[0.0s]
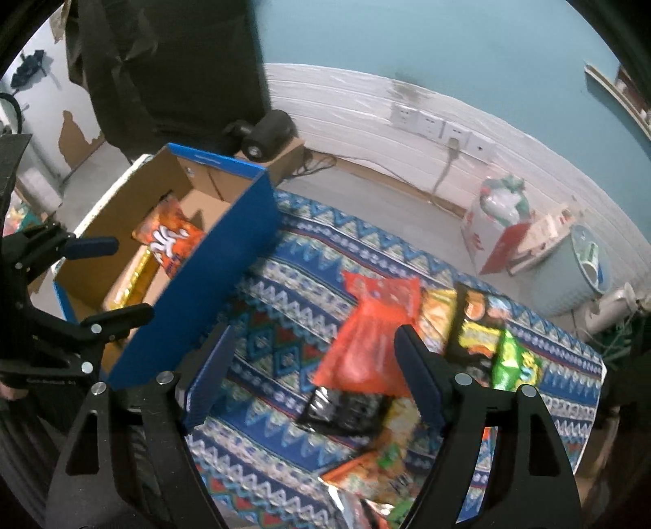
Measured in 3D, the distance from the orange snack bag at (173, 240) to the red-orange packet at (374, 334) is 258 mm.
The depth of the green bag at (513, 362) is 200 mm.
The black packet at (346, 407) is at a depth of 226 mm.
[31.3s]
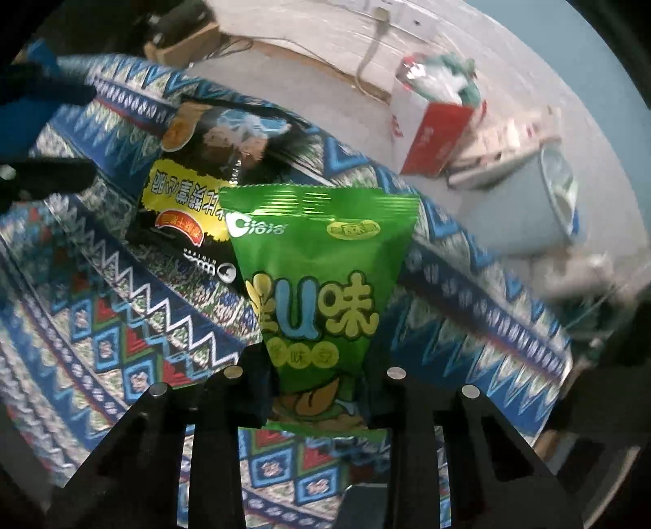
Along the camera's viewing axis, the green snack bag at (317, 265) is 73 mm out.
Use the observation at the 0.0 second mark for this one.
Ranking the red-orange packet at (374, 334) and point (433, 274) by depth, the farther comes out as point (433, 274).
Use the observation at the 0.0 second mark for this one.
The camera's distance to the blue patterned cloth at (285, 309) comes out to 290 mm.
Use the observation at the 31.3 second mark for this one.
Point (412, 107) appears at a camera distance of 369 mm.
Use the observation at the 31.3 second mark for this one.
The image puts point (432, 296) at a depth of 131 mm.
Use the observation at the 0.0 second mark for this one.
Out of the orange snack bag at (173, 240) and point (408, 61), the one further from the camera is point (408, 61).
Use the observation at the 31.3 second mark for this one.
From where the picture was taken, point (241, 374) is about 76 mm away.
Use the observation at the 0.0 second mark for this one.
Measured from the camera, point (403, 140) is 724 mm away.
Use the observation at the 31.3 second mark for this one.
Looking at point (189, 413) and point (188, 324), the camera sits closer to point (189, 413).
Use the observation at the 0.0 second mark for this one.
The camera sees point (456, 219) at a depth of 809 mm.
